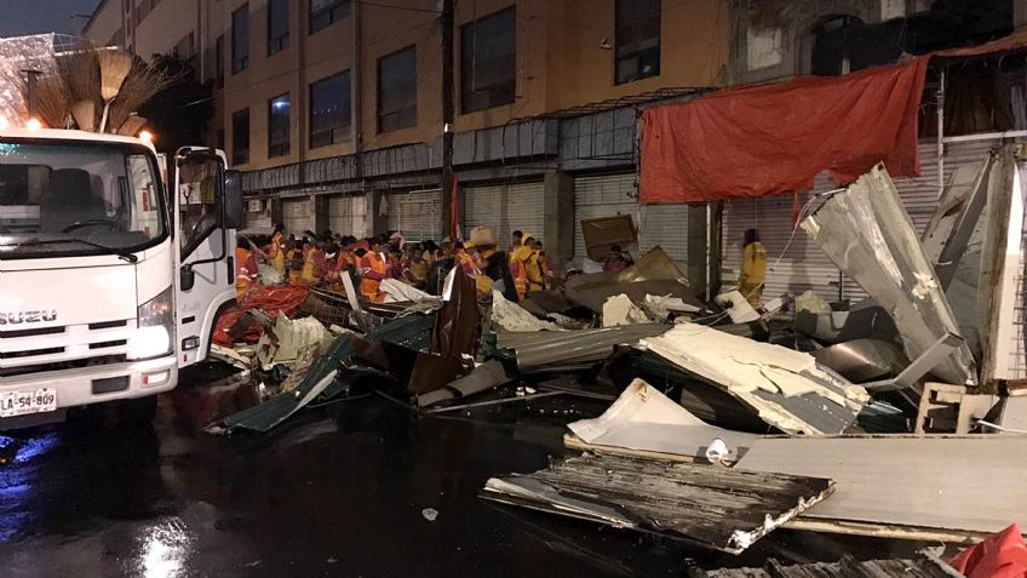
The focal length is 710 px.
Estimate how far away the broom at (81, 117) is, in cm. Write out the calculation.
Opposite edges: (85, 100), (85, 130)
Physical size ≈ 28.4 cm
Size in the image = 130 − 100 = 30 px
Depth = focal length × physical size ÷ size in the image = 710 × 28.4 ÷ 30 = 672.1 cm
